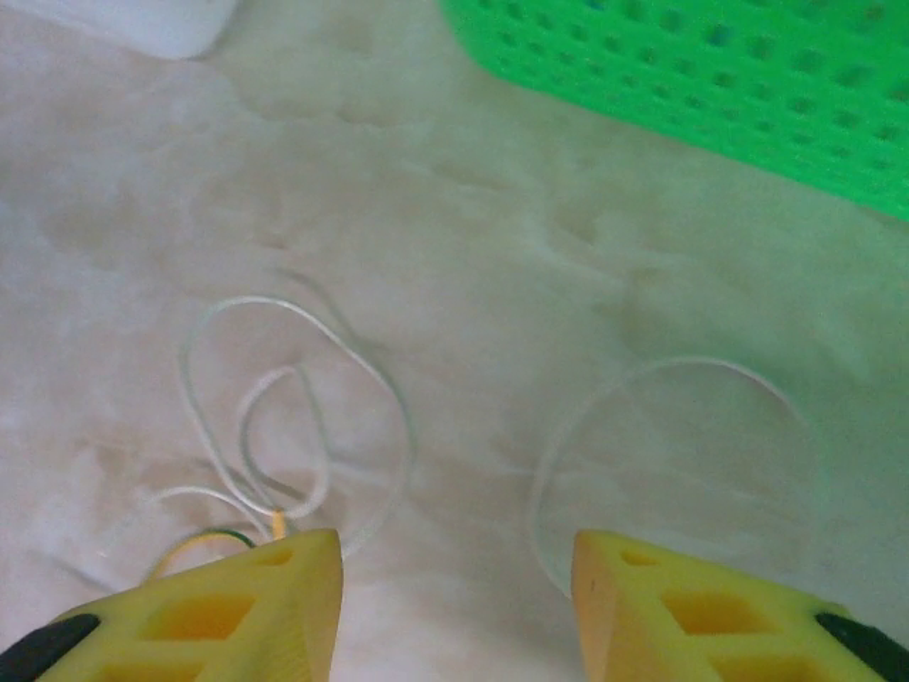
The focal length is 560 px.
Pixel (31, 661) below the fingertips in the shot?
Yes.
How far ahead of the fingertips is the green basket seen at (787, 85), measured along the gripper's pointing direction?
Roughly 3.8 centimetres ahead of the tips.
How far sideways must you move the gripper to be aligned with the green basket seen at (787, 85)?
For the green basket seen at (787, 85): 5.8 centimetres to the right.
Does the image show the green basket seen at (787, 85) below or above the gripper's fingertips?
The green basket seen at (787, 85) appears above the gripper's fingertips in the image.
